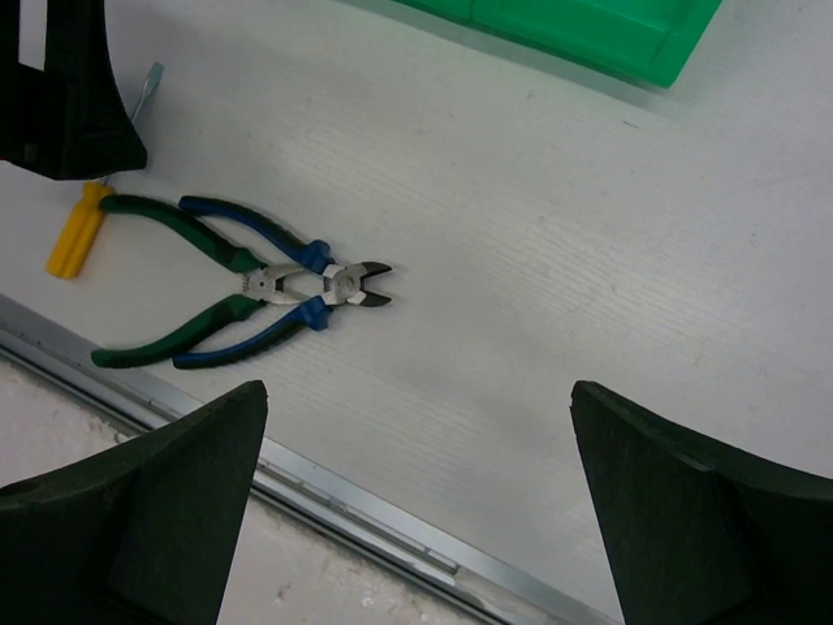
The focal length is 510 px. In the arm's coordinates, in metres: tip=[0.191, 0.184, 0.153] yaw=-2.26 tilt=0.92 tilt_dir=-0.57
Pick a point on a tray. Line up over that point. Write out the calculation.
Tray: pixel (586, 33)
Going straight down, the gripper lands at: (460, 372)
Error right in the picture: about 0.074 m
Error up in the picture: about 0.184 m
Picture right, in the arm's axes = (cos(yaw), sin(yaw)) = (cos(-2.26), sin(-2.26)) = (-0.636, -0.772)
Picture up, in the arm's axes = (-sin(yaw), cos(yaw)) = (0.772, -0.636)
Move = error right * picture right + error up * picture up = 0.074 * (-0.636, -0.772) + 0.184 * (0.772, -0.636) = (0.095, -0.174) m
Target = tip + move = (0.191, 0.184) + (0.095, -0.174) = (0.286, 0.010) m
Distance to move = sqrt(0.095^2 + (-0.174)^2) = 0.198 m
Already lined up (within 0.02 m)? 0.198 >= 0.02, so no
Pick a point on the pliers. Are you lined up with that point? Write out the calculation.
Pliers: pixel (280, 283)
Going straight down, the gripper lands at: (460, 372)
Error right in the picture: about -0.112 m
Error up in the picture: about 0.057 m
Picture right, in the arm's axes = (cos(yaw), sin(yaw)) = (cos(-2.26), sin(-2.26)) = (-0.636, -0.772)
Picture up, in the arm's axes = (-sin(yaw), cos(yaw)) = (0.772, -0.636)
Move = error right * picture right + error up * picture up = -0.112 * (-0.636, -0.772) + 0.057 * (0.772, -0.636) = (0.115, 0.050) m
Target = tip + move = (0.191, 0.184) + (0.115, 0.050) = (0.306, 0.234) m
Distance to move = sqrt(0.115^2 + 0.050^2) = 0.125 m
Lined up (within 0.02 m)? 0.125 >= 0.02, so no
